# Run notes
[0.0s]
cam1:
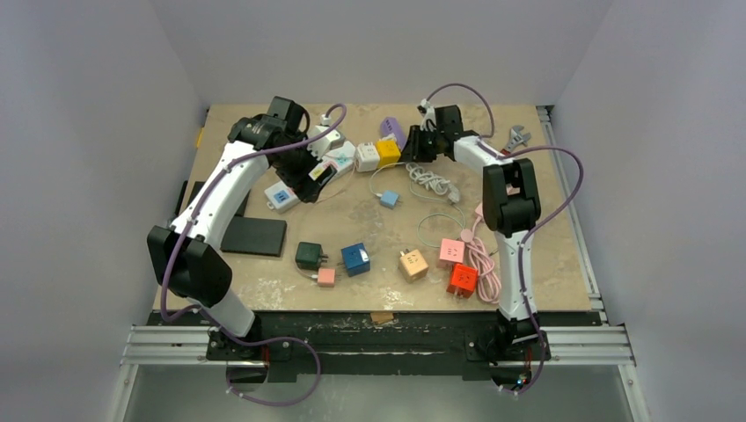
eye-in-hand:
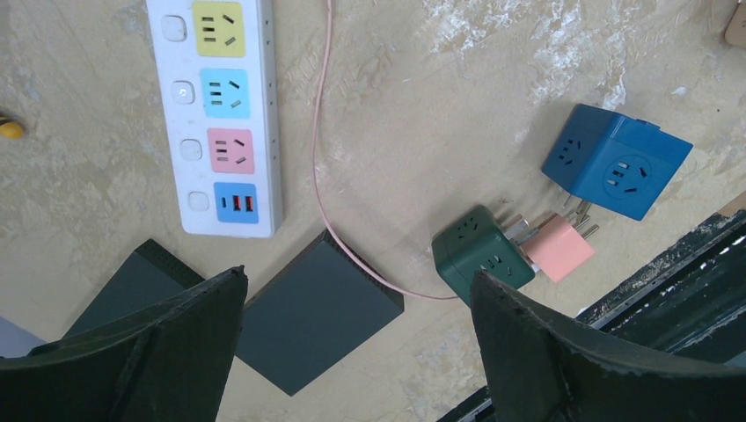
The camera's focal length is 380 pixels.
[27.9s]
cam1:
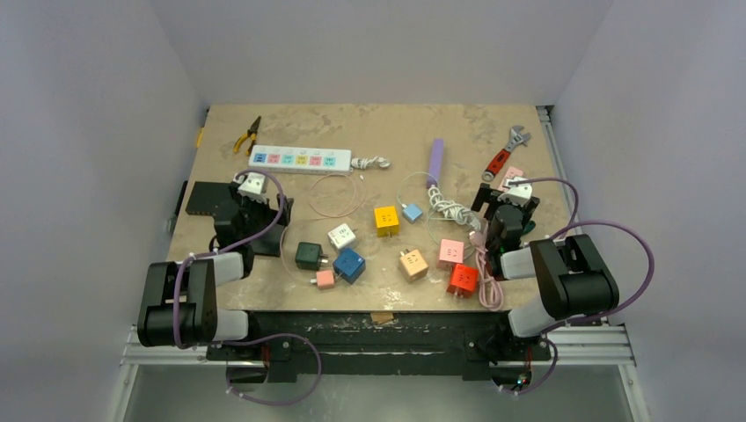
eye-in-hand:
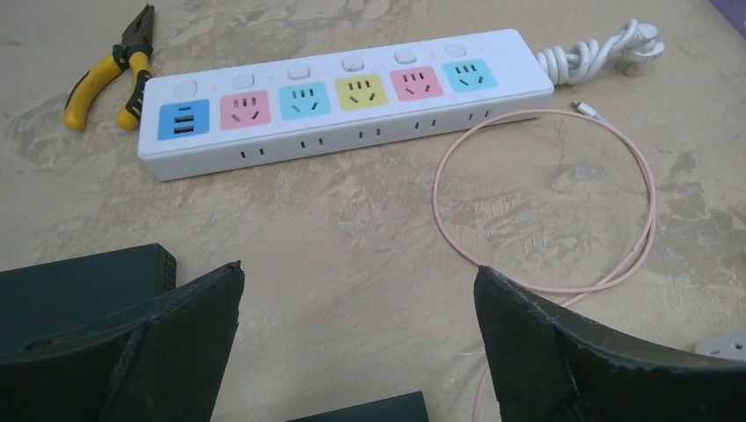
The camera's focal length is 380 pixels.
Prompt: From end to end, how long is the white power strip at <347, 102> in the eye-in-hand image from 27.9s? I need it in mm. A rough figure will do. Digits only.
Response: 296

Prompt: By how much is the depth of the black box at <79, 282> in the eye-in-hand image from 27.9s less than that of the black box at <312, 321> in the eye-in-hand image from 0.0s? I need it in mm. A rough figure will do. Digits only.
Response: 144

